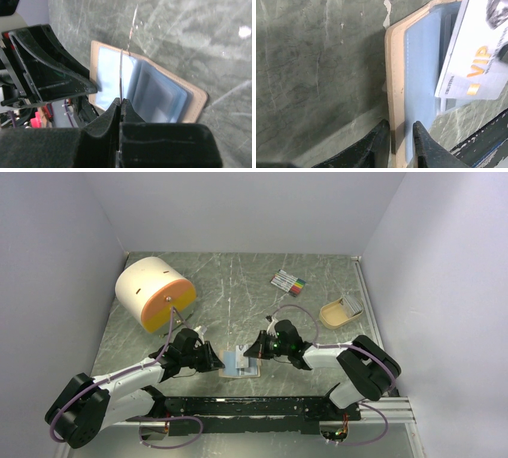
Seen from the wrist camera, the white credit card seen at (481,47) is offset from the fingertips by 5.6 centimeters right.
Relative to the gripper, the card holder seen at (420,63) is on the right.
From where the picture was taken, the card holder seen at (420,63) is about 13.9 centimeters away.
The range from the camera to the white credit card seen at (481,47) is 16.4 centimeters.
